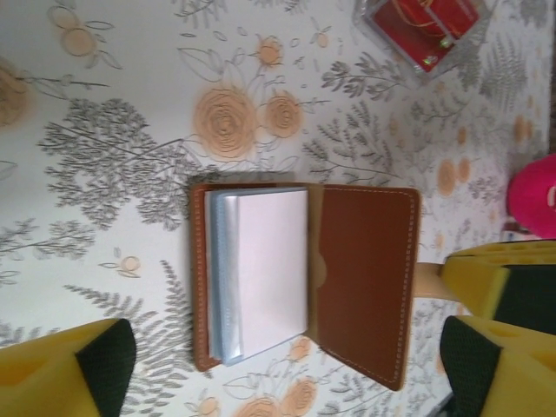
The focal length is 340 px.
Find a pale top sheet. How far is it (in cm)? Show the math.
Location: (261, 269)
Endpoints: (272, 194), (272, 346)
Size in pixels = 346 - 194 = 152 px
True size ≈ 9.2 cm
Depth = focal length · true size / size in pixels = 340 · 9.2 / 152 = 20.6 cm
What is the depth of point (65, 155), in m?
0.146
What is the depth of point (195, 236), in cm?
18.0
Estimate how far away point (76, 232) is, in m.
0.150
